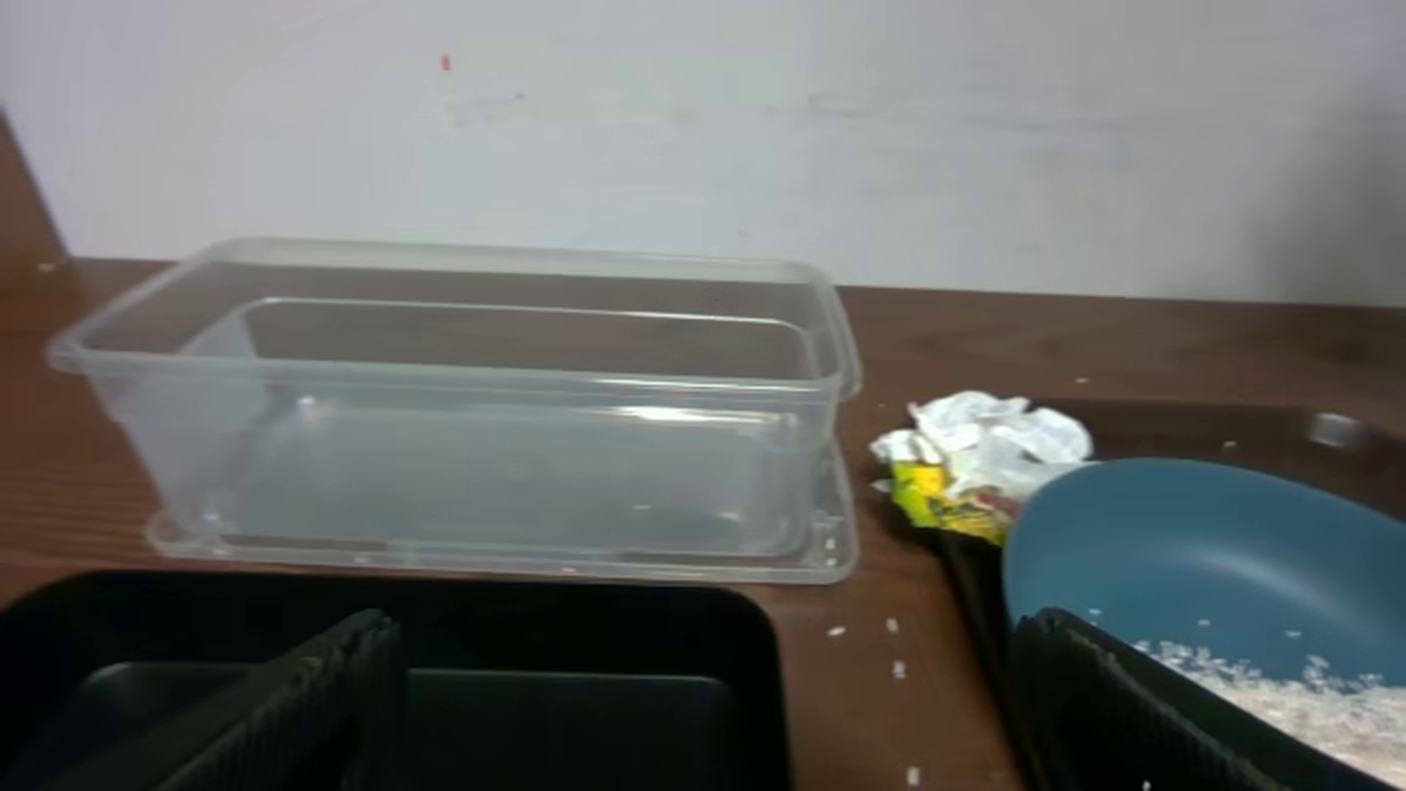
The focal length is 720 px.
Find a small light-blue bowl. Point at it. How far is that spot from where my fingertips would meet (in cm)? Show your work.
Where the fingertips would meet: at (700, 649), depth: about 9.5 cm
Small light-blue bowl: at (1202, 556), depth: about 32.0 cm
Ahead = object depth - fingertip depth = 32.0 - 9.5 = 22.5 cm
Right of the fingertips: about 22.5 cm
Down from the fingertips: about 3.9 cm
Distance = sqrt(ahead^2 + right^2 + down^2) = sqrt(22.5^2 + 22.5^2 + 3.9^2) = 32.1 cm
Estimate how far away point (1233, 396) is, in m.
0.479
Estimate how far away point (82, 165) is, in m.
0.565
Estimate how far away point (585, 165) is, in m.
0.567
